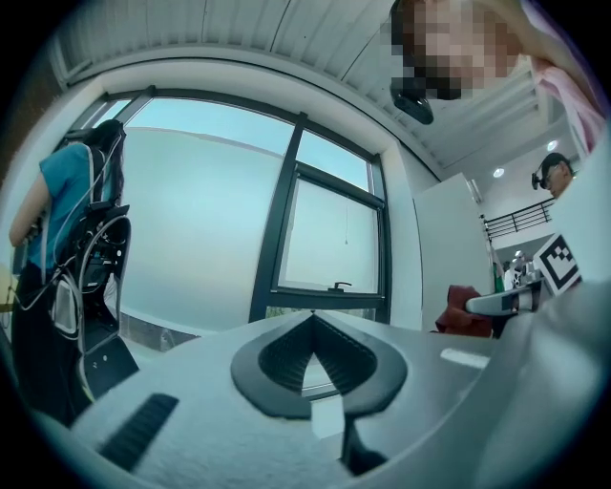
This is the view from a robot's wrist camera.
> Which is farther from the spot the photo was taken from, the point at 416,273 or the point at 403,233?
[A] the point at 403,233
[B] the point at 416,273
A
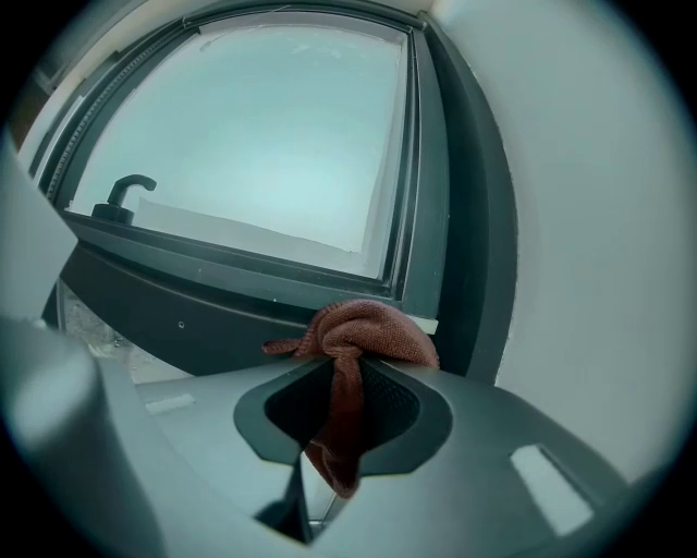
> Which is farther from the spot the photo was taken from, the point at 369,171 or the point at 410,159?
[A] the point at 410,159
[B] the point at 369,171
B
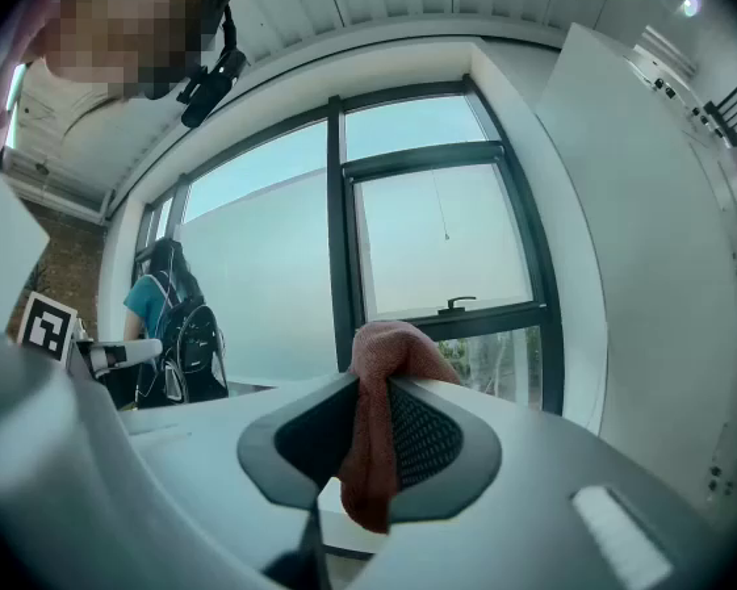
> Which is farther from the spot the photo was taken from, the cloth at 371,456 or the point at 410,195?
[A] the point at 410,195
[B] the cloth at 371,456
A
